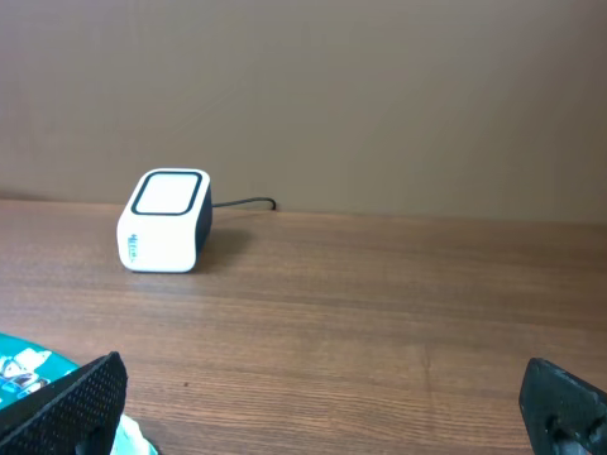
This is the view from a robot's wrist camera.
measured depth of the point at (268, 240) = 21.8 inches
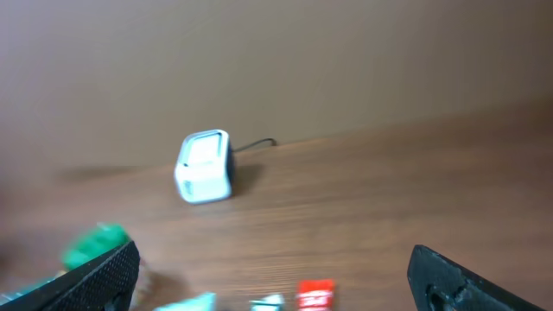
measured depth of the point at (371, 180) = 17.2 inches
